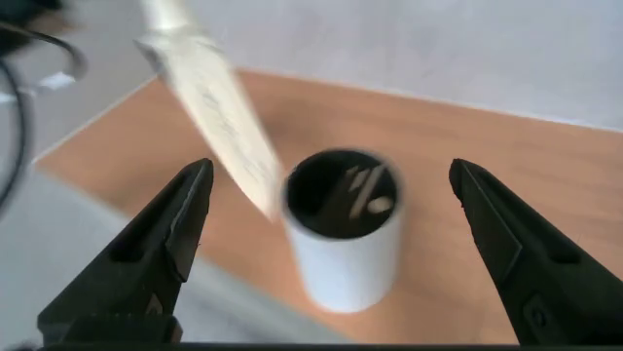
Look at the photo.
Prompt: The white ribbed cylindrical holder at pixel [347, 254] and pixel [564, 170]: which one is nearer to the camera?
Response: The white ribbed cylindrical holder at pixel [347, 254]

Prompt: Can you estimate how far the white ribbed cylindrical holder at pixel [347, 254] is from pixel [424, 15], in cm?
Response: ~54.3 cm

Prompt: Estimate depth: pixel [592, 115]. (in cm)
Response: ~61.6 cm

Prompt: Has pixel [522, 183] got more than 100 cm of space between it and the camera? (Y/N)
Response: N

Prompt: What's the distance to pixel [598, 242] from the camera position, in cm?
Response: ~49.7 cm

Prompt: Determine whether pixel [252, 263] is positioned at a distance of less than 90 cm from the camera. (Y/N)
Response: Y

